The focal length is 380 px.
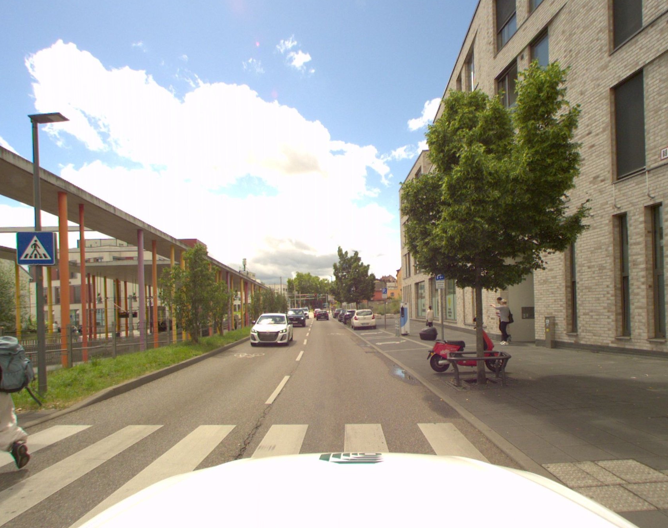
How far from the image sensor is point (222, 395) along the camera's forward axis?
6.93 m

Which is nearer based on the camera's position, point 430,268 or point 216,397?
point 216,397

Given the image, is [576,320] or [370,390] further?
[576,320]

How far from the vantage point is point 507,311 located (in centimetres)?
1378

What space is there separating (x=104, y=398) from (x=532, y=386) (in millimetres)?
7682

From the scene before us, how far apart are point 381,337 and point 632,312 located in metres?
11.8

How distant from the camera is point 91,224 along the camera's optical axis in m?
19.1

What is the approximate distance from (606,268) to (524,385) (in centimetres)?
568

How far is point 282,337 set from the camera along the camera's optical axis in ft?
55.6

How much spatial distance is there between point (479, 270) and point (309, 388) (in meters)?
4.26

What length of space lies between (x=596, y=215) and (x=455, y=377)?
6.70 m

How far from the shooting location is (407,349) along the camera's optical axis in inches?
545

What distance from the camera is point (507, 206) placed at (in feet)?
21.3

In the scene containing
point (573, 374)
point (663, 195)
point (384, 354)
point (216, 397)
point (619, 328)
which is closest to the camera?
point (216, 397)

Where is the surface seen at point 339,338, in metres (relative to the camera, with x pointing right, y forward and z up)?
(0.32, 21.01, -4.13)

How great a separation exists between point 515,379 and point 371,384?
2917 millimetres

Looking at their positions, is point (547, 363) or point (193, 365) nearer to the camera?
point (547, 363)

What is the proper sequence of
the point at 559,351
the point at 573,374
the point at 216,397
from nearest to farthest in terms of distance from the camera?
the point at 216,397
the point at 573,374
the point at 559,351

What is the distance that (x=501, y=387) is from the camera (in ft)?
22.3

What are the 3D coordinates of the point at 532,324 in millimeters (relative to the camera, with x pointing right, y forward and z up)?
(7930, 14862, -2398)

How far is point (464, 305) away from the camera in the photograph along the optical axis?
20.5m

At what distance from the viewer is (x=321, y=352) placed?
45.7 feet

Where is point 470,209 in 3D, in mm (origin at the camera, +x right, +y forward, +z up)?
(2050, 5810, 787)
